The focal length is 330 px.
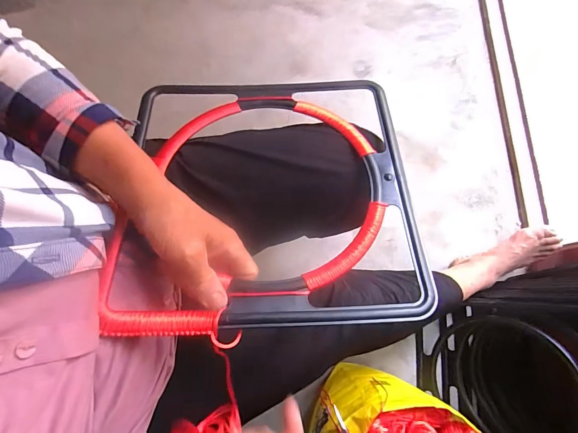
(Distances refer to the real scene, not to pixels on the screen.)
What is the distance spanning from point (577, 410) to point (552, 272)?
24.3cm

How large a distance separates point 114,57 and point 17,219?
0.954 m

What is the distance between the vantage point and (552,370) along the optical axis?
593mm

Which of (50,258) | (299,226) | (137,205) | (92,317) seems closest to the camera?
(50,258)

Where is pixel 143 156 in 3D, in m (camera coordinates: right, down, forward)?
(-0.134, -0.056, 0.301)

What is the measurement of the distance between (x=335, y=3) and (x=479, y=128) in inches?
21.54

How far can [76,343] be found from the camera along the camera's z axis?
9.78 inches

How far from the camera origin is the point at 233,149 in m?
0.393

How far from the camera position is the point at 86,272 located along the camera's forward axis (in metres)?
0.255

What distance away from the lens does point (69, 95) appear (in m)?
0.288

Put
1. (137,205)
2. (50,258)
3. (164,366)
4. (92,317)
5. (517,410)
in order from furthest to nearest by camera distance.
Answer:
(517,410)
(164,366)
(137,205)
(92,317)
(50,258)

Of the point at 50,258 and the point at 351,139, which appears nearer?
the point at 50,258

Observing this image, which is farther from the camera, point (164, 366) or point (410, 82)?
point (410, 82)

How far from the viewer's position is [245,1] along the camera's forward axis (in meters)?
0.963

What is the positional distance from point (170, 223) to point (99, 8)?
989 millimetres

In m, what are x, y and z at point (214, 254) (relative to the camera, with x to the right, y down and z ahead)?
(-0.068, 0.035, 0.300)

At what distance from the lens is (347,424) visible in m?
0.494

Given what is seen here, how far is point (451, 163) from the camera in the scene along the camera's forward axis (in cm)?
84.9

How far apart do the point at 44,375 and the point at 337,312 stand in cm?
23.1

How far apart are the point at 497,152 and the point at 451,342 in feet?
1.668

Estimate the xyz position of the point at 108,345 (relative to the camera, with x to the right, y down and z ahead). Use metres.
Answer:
(-0.155, 0.111, 0.282)

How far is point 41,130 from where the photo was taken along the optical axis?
0.292 metres

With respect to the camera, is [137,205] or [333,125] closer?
[137,205]
